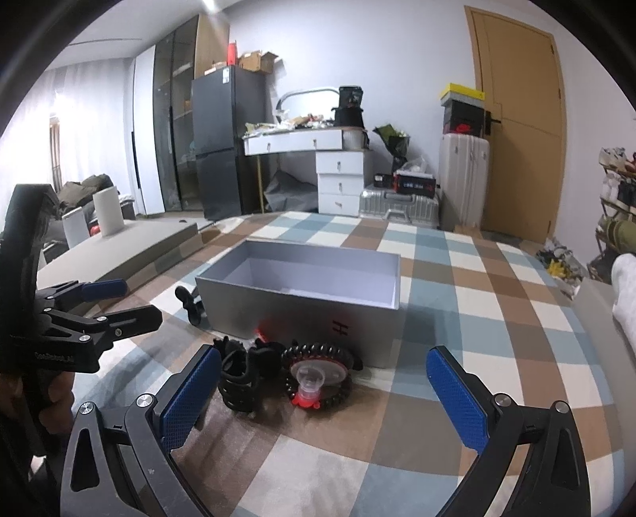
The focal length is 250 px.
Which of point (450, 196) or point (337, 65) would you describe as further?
point (337, 65)

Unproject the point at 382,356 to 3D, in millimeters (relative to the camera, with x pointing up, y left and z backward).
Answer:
(-66, -46, -189)

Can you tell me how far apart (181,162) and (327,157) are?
1647mm

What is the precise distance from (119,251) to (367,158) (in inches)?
63.27

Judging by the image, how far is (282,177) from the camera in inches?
79.15

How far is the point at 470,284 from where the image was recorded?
308 millimetres

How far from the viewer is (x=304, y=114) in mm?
1766

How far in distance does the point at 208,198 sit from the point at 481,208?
224.3 centimetres

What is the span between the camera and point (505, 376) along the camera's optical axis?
0.169 metres

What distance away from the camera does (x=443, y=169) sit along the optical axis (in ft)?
4.600

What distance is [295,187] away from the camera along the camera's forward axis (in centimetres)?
201.5

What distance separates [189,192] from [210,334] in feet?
8.422

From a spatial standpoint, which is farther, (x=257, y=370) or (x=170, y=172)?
(x=170, y=172)

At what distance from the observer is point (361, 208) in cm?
140.8

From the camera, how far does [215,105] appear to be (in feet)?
5.001

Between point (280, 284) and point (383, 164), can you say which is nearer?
point (280, 284)

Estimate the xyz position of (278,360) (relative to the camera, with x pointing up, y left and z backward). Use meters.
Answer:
(-0.067, 0.037, -0.185)

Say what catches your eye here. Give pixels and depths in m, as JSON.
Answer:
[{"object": "open grey box", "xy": [301, 306], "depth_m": 0.187}]
